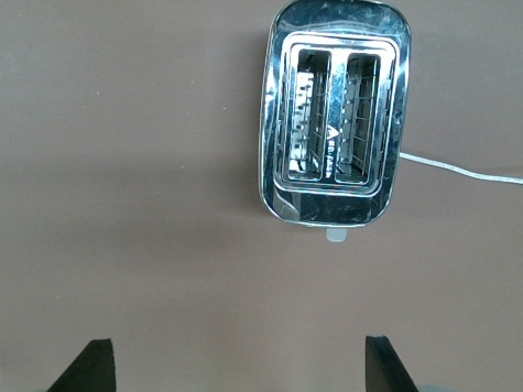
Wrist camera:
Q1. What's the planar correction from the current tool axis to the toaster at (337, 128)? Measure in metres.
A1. Right 0.090 metres and up 0.091 metres.

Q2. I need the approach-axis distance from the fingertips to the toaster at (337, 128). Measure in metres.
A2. Around 0.314 metres.

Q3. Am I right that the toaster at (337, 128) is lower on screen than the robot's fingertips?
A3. No.

